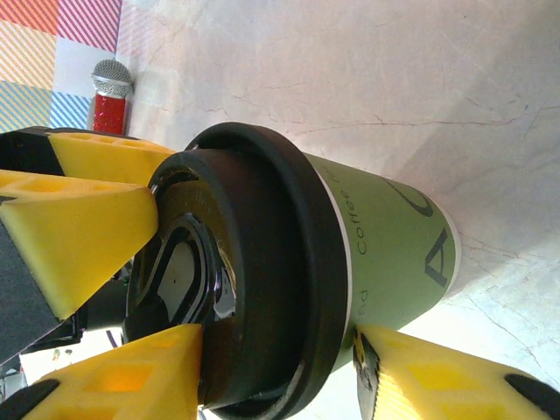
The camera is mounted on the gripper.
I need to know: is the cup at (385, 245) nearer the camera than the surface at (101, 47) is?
yes

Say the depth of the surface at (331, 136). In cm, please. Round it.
I'd say 21 cm.

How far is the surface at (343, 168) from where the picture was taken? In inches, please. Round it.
Around 5 in.

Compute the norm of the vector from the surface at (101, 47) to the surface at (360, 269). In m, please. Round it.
approx 0.68 m

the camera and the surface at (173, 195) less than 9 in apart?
yes

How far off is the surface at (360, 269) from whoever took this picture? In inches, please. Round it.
Close to 4 in.

